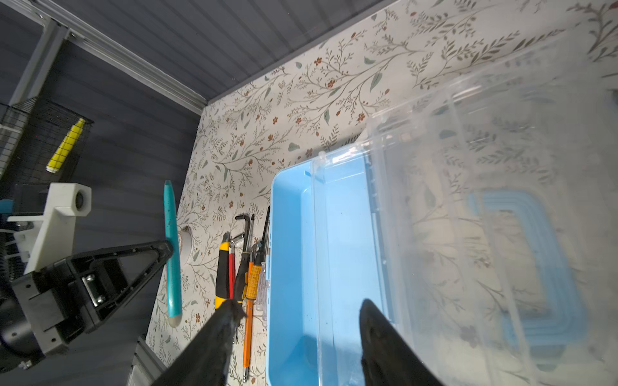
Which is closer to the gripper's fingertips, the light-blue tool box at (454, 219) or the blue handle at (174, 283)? blue handle
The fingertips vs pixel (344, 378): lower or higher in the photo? higher
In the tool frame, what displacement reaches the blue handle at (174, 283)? left 13.2 cm; down 10.6 cm; forward 10.7 cm
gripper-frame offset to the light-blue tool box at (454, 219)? right 17.9 cm; down 5.2 cm; forward 14.0 cm
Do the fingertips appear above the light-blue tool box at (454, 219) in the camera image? no
